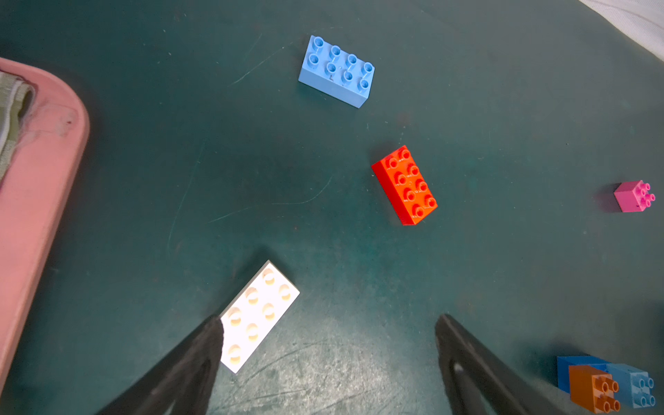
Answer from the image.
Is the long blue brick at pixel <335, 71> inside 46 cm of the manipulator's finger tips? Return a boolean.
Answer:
true
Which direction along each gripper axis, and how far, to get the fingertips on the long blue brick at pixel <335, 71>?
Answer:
right: 0.6 cm / up: 9.2 cm / forward: 16.3 cm
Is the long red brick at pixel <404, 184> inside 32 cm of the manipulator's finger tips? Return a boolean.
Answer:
true
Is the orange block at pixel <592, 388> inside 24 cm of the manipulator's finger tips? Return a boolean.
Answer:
false
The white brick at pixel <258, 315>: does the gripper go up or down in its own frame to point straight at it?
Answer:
down
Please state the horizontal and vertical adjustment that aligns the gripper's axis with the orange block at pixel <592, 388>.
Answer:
right: 25.1 cm / down: 16.0 cm
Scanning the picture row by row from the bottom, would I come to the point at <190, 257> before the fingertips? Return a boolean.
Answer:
false
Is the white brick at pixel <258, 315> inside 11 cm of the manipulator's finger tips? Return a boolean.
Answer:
true
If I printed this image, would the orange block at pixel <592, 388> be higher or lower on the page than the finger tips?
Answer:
lower
